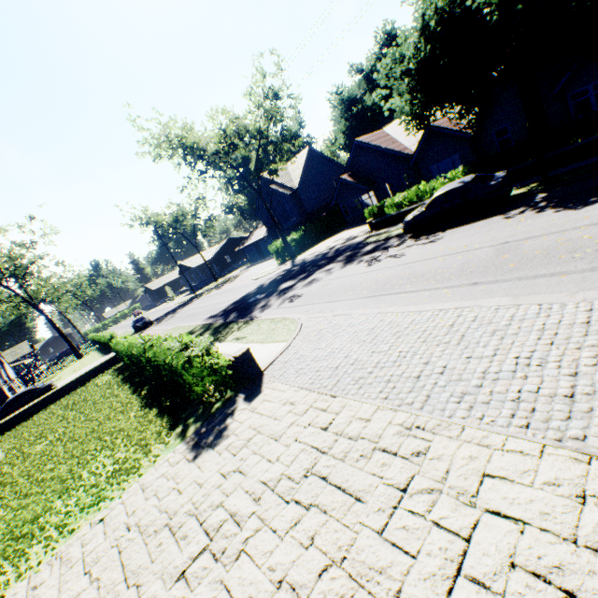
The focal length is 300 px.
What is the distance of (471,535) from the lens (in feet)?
9.86

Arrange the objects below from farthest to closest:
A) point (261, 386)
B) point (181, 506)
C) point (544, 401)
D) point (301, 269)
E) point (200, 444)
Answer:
point (301, 269) > point (261, 386) > point (200, 444) > point (181, 506) > point (544, 401)

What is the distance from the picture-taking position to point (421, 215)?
14.7 meters

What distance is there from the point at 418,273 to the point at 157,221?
53331 mm

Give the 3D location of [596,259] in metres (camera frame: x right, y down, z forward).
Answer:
(6.15, -0.82, 6.18)

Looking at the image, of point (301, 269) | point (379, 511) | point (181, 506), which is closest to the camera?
point (379, 511)

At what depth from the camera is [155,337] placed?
13742mm

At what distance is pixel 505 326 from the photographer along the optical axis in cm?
555

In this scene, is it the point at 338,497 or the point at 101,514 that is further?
the point at 101,514

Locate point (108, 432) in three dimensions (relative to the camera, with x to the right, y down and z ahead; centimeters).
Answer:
(-667, 467, 1049)

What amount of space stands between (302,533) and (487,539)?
2141mm

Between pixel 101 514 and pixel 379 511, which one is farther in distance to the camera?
pixel 101 514

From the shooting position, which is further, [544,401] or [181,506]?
[181,506]

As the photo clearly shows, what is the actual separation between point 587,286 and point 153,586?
8632mm

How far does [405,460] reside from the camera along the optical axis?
411cm

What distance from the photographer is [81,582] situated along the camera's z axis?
4.89 metres

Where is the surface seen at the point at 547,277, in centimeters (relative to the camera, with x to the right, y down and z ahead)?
(532, -45, 641)

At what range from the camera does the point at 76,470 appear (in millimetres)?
8930

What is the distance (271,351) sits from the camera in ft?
32.7

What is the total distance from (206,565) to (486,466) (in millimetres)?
3914

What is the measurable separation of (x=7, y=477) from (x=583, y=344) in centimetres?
1763

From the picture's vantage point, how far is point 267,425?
6.41 metres

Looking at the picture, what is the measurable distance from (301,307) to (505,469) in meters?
10.3
